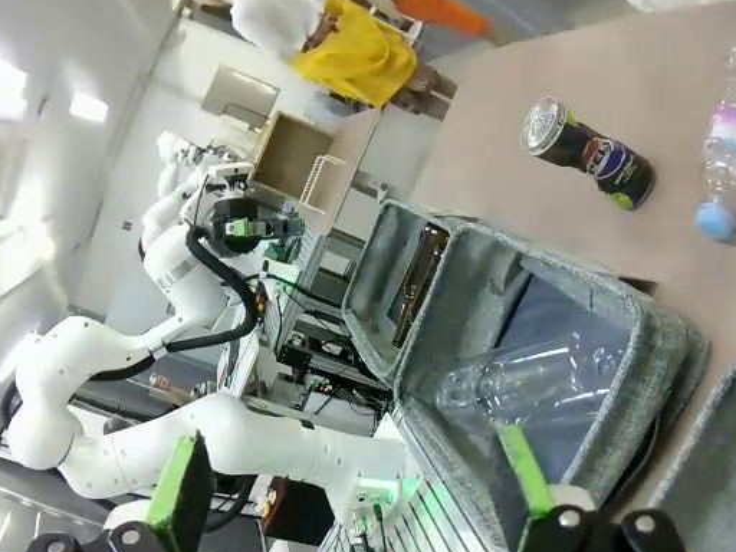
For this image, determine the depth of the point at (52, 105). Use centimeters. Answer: 284.4 cm
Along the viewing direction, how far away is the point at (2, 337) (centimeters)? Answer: 306.0 cm
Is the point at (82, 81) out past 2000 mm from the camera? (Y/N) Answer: Y
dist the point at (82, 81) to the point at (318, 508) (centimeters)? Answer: 321.5 cm
